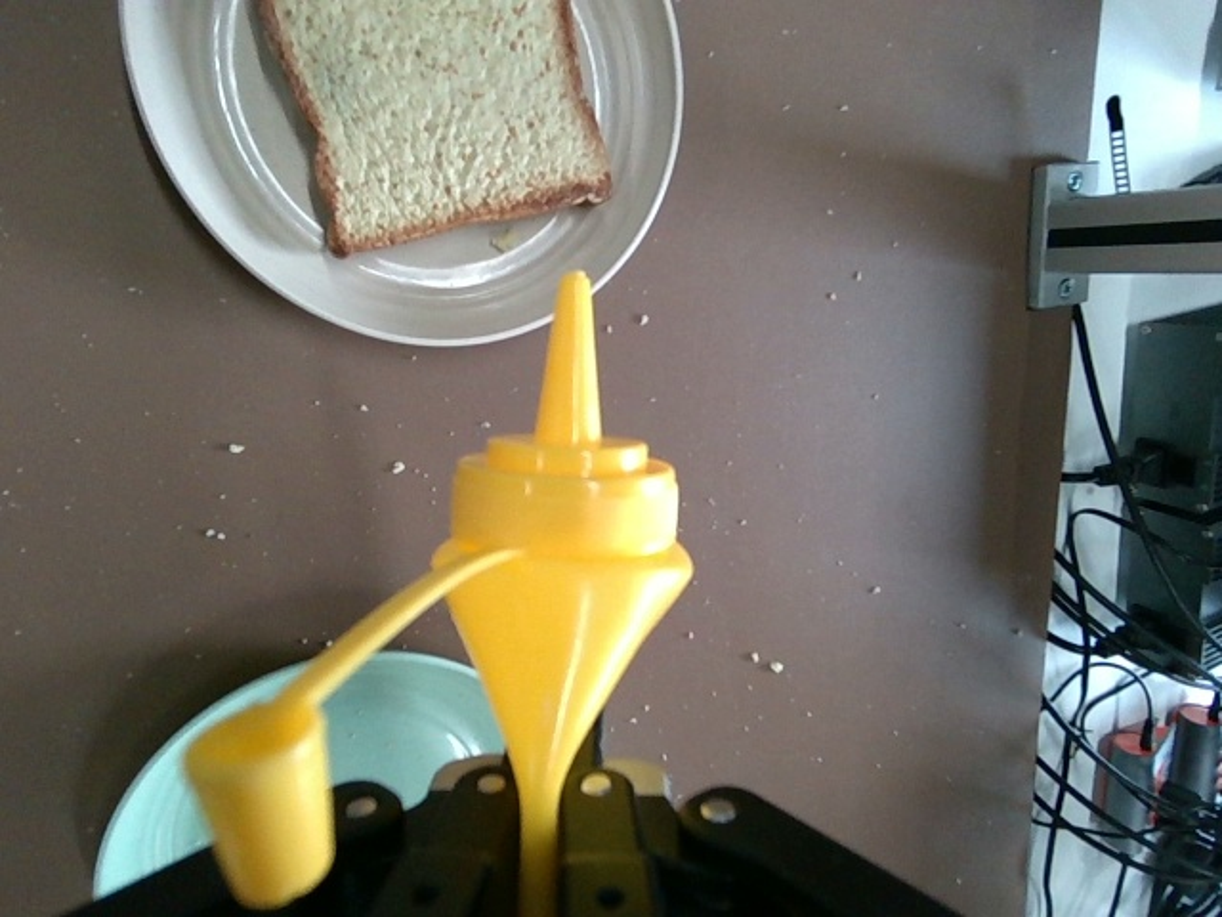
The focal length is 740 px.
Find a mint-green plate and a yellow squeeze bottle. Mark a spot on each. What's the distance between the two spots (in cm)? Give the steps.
Mint-green plate: pixel (409, 715), depth ≈ 34.4 cm
Yellow squeeze bottle: pixel (554, 625), depth ≈ 11.5 cm
Difference in the image plane ≈ 12.7 cm
Depth difference = 34.4 - 11.5 = 22.9 cm
Total distance = sqrt(difference in the image plane^2 + depth difference^2) = sqrt(12.7^2 + 22.9^2) = 26.2 cm
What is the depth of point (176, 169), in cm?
24.9
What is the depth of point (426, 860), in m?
0.092
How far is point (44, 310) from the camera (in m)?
0.263
